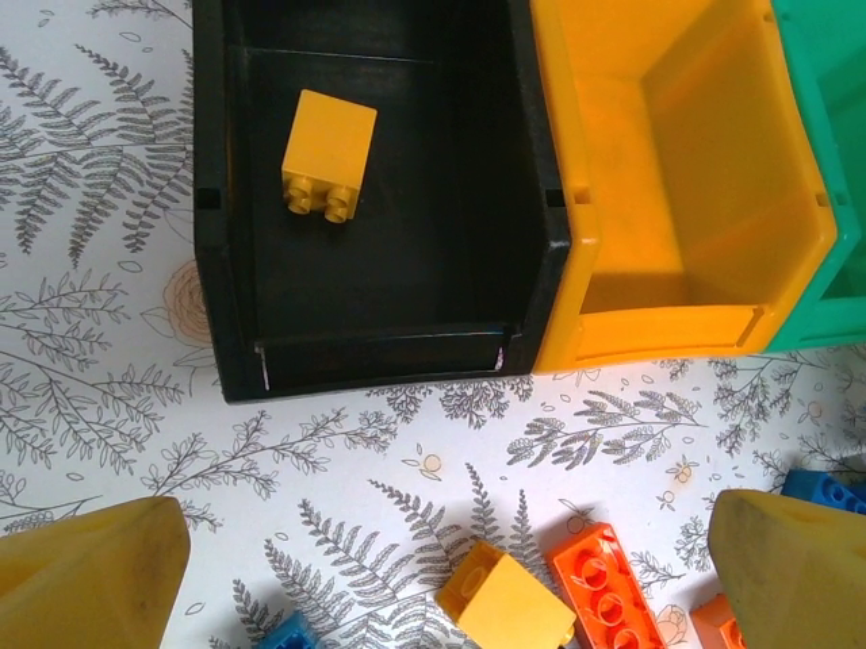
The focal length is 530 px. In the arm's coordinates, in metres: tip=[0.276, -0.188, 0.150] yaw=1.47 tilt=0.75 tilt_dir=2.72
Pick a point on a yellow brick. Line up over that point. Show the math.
Yellow brick: at (332, 129)
Where the gripper would land: (355, 486)
Error right in the image ≈ -0.017 m
Error up in the image ≈ 0.143 m
Image right, in the arm's axes = (cos(yaw), sin(yaw)) = (cos(1.47), sin(1.47)) = (0.101, 0.995)
Image up, in the arm's axes = (-sin(yaw), cos(yaw)) = (-0.995, 0.101)
Move = error right · image right + error up · image up = -0.017 · (0.101, 0.995) + 0.143 · (-0.995, 0.101) = (-0.144, -0.002) m
Goal = tip + move = (0.276, -0.188) + (-0.144, -0.002) = (0.132, -0.190) m
Distance to move = √((-0.144)² + (-0.002)²) = 0.144 m
Lined up to begin with (within 0.02 m)? 0.144 ≥ 0.02, so no
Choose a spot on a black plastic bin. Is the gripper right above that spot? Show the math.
Black plastic bin: at (430, 287)
Where the gripper would land: (355, 486)
Error right in the image ≈ 0.032 m
Error up in the image ≈ 0.089 m
Image right, in the arm's axes = (cos(yaw), sin(yaw)) = (cos(1.47), sin(1.47)) = (0.101, 0.995)
Image up, in the arm's axes = (-sin(yaw), cos(yaw)) = (-0.995, 0.101)
Move = error right · image right + error up · image up = 0.032 · (0.101, 0.995) + 0.089 · (-0.995, 0.101) = (-0.085, 0.041) m
Goal = tip + move = (0.276, -0.188) + (-0.085, 0.041) = (0.191, -0.147) m
Distance to move = √((-0.085)² + 0.041²) = 0.094 m
Lined up (within 0.02 m)? 0.094 ≥ 0.02, so no
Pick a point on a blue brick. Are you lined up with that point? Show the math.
Blue brick: at (816, 487)
Where the gripper would land: (355, 486)
Error right in the image ≈ 0.221 m
Error up in the image ≈ -0.006 m
Image right, in the arm's axes = (cos(yaw), sin(yaw)) = (cos(1.47), sin(1.47)) = (0.101, 0.995)
Image up, in the arm's axes = (-sin(yaw), cos(yaw)) = (-0.995, 0.101)
Move = error right · image right + error up · image up = 0.221 · (0.101, 0.995) + (-0.006) · (-0.995, 0.101) = (0.028, 0.219) m
Goal = tip + move = (0.276, -0.188) + (0.028, 0.219) = (0.304, 0.031) m
Distance to move = √(0.028² + 0.219²) = 0.221 m
Lined up (within 0.02 m)? 0.221 ≥ 0.02, so no
